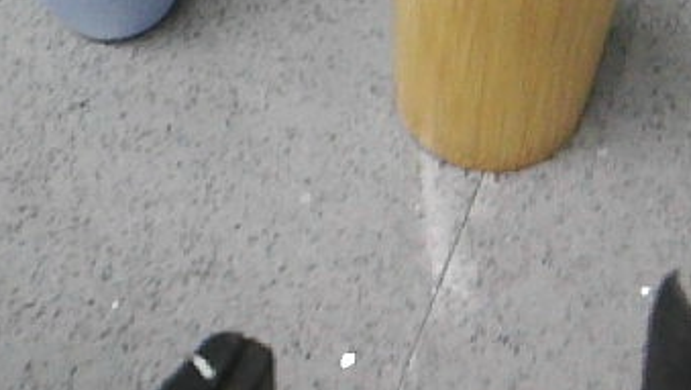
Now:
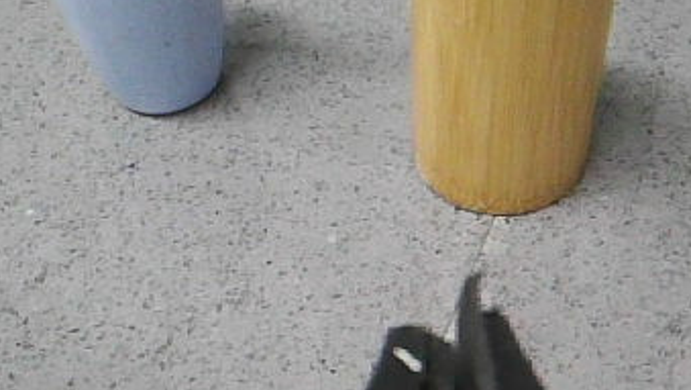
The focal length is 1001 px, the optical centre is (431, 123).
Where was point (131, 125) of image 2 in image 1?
[79, 53]
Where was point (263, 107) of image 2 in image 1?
[227, 31]
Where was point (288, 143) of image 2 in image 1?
[257, 78]
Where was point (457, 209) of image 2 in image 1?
[443, 163]
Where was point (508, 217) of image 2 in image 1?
[498, 174]
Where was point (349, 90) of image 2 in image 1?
[323, 12]
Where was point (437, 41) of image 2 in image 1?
[422, 10]
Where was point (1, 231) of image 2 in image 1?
out of view
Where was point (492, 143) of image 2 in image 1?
[482, 112]
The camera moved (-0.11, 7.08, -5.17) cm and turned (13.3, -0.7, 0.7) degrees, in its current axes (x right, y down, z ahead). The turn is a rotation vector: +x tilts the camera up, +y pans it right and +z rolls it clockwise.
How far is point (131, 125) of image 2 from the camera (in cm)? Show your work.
In image 1: (79, 53)
Lens distortion: small
Corrected for the turn = (79, 53) rotated by (-13.3, 0.7, -0.7) degrees = (89, 291)
Disparity in y = 291 - 125 = 166 px
Pixels from centre = 291 - 123 = 168 px
Depth = (focal length * move down - pixels from centre * move ahead) / disparity = (1001 * 7.08 - 168 * (-5.17)) / 166 = (7087.08 - (-868.56)) / 166 = 7955.64 / 166 = 47.9 cm
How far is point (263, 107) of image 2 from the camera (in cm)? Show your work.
In image 1: (227, 31)
Lens distortion: small
Corrected for the turn = (227, 31) rotated by (-13.3, 0.7, -0.7) degrees = (239, 267)
Disparity in y = 267 - 107 = 160 px
Pixels from centre = 267 - 123 = 144 px
Depth = (focal length * move down - pixels from centre * move ahead) / disparity = (1001 * 7.08 - 144 * (-5.17)) / 160 = (7087.08 - (-744.48)) / 160 = 7831.56 / 160 = 48.9 cm
